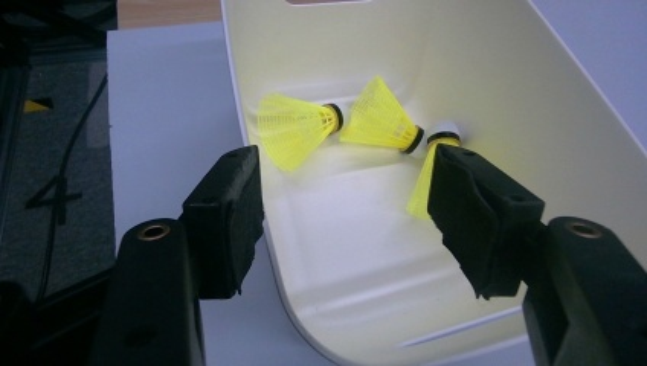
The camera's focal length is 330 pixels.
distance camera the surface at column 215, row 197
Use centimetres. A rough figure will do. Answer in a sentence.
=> The surface at column 215, row 197 appears at a camera distance of 8 centimetres.
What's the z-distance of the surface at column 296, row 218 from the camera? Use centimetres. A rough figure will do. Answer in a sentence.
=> Relative to the camera, the surface at column 296, row 218 sits at a depth of 27 centimetres.
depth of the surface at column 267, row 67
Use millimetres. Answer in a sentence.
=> In this image, the depth of the surface at column 267, row 67 is roughly 296 millimetres.
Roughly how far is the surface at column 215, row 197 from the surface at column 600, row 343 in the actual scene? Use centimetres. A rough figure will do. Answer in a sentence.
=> The distance of the surface at column 215, row 197 from the surface at column 600, row 343 is about 7 centimetres.
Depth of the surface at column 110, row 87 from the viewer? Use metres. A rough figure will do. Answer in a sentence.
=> From the lens, the surface at column 110, row 87 is about 0.32 metres away.
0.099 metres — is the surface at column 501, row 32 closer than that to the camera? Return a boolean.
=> false
